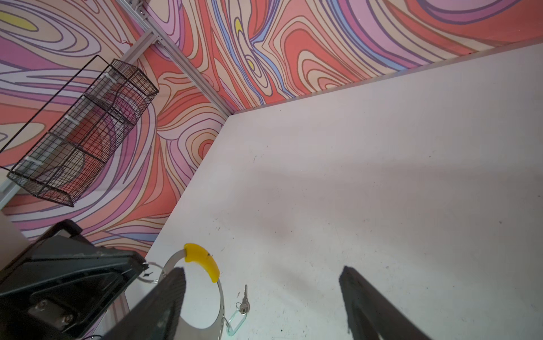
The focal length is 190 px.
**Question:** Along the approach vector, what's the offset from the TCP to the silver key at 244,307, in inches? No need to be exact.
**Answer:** 5 in

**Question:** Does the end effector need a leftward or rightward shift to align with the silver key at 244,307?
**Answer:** left

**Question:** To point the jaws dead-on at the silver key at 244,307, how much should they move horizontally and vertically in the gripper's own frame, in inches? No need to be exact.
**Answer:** 1 in to the left, 10 in down

